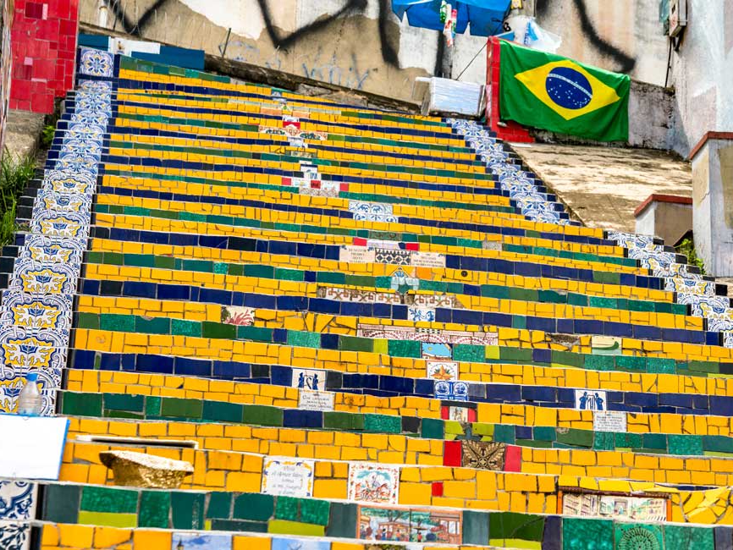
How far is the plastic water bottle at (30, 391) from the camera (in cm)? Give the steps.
Edges: (32, 372), (28, 415)
Real span ≈ 19.2 cm
Apparent span = √((32 − 28)² + (415 − 372)²) = 43 px
Focal length ≈ 1190 px
Depth = focal length × real span ÷ apparent span = 1190 × 19.2 ÷ 43 = 531.3 cm
